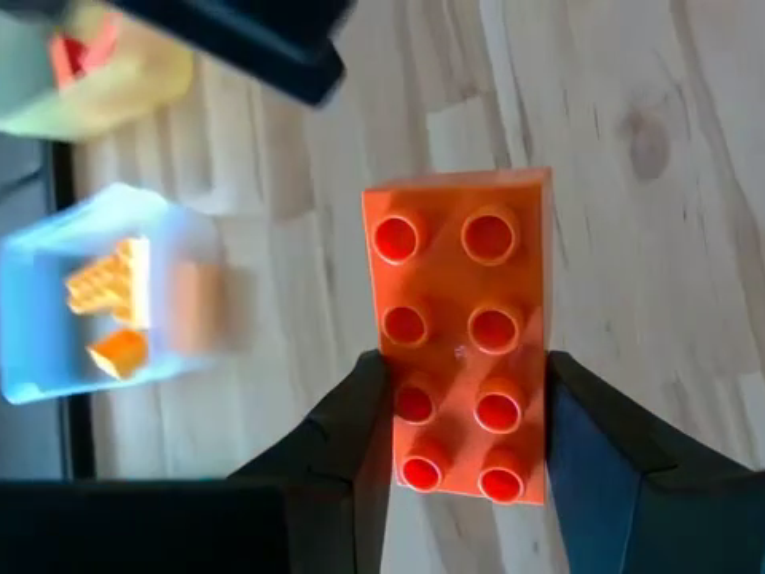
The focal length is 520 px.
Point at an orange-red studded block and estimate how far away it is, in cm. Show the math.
Position in the image: (456, 225)
Opposite edges: (380, 336), (545, 336)
Apparent span = 545 - 380 = 165 px
True span ≈ 2.9 cm
Depth = focal length * true span / apparent span = 520 * 2.9 / 165 = 9.1 cm
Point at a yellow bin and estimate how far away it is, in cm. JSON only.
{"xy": [145, 77], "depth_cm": 37.6}
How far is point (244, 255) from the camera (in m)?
0.368
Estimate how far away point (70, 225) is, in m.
0.388
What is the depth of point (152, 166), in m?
0.425
